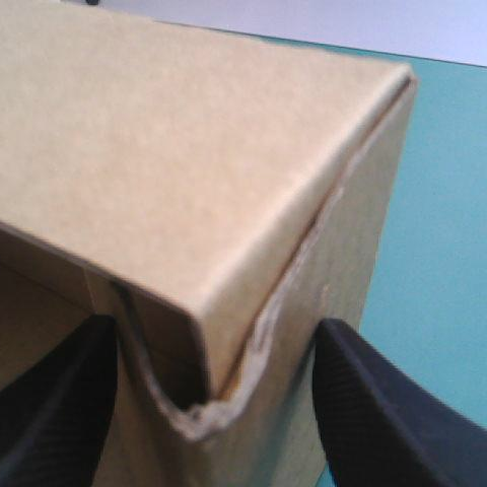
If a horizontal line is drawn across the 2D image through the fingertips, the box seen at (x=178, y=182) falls above it.
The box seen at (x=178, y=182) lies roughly 5.3 centimeters from the fingertips.
